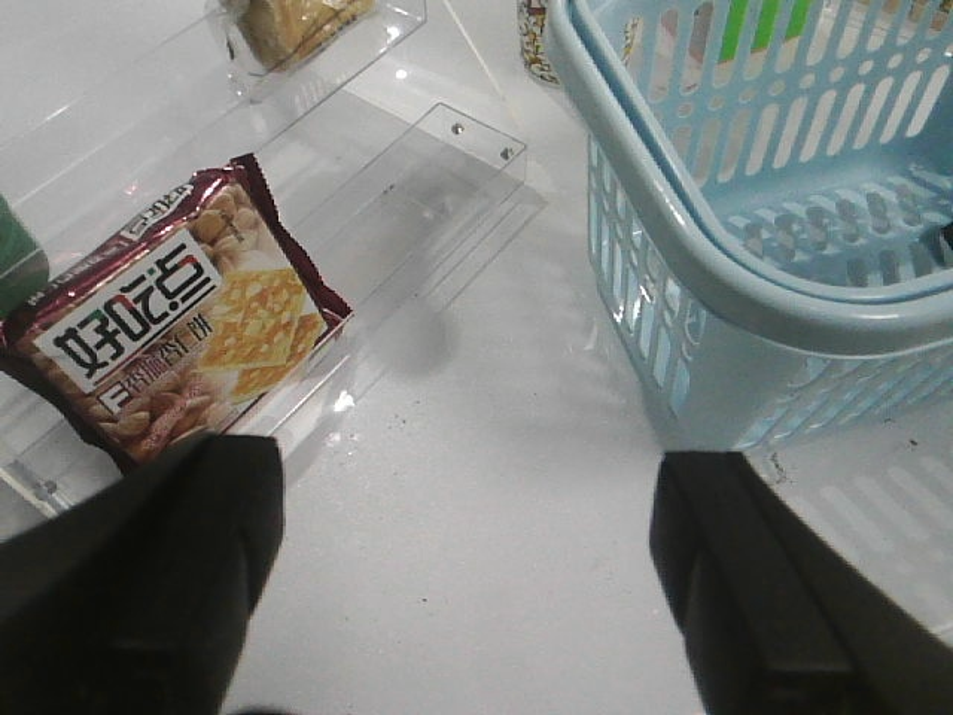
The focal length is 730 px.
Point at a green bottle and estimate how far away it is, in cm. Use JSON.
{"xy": [24, 268], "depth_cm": 32.7}
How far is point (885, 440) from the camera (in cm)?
39.8
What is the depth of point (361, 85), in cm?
58.9
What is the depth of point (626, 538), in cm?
37.3
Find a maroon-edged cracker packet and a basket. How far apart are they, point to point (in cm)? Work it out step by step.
Maroon-edged cracker packet: at (154, 343), depth ~ 34.2 cm
Basket: at (772, 178), depth ~ 48.0 cm
Gap in the image plane ~ 35.9 cm
Depth gap = 48.0 - 34.2 = 13.8 cm
Distance = sqrt(gap in the image plane**2 + depth gap**2) = sqrt(35.9**2 + 13.8**2) = 38.5 cm
